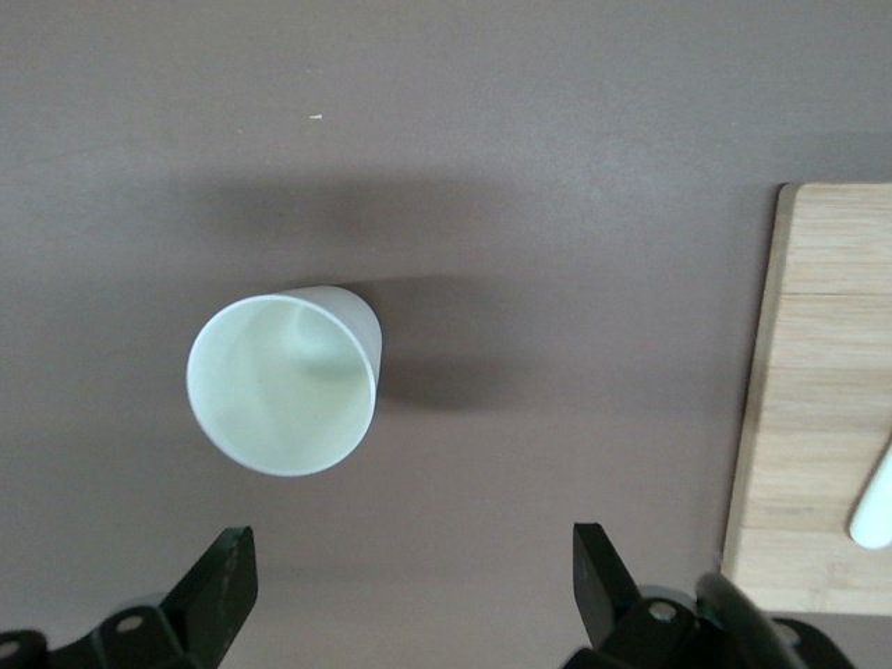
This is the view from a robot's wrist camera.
depth of the wooden cutting board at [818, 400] (inches) = 10.8
TCP to the cup along tool axis (inches) = 4.7
the wooden cutting board left/right of gripper = right
